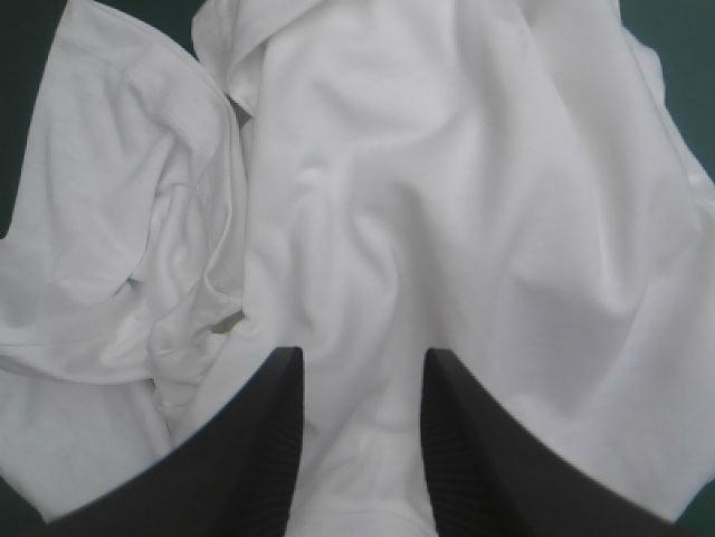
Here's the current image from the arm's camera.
In the real scene, the spot at pixel 655,426 and the T-shirt located at 448,201 are separated by 12 centimetres, point to point.
The spot at pixel 36,516 sits 27 centimetres from the camera.
The straight-line distance between the spot at pixel 36,516 and the spot at pixel 80,352 is 9 centimetres.
The distance separating the spot at pixel 134,69 and the spot at pixel 413,518 is roughly 22 centimetres.
Of the T-shirt located at 448,201 and the spot at pixel 190,422, the more distant from the viewpoint is the spot at pixel 190,422.
The depth of the spot at pixel 413,518 is 23 centimetres.
The distance from the camera to the spot at pixel 655,426 is 21 centimetres.
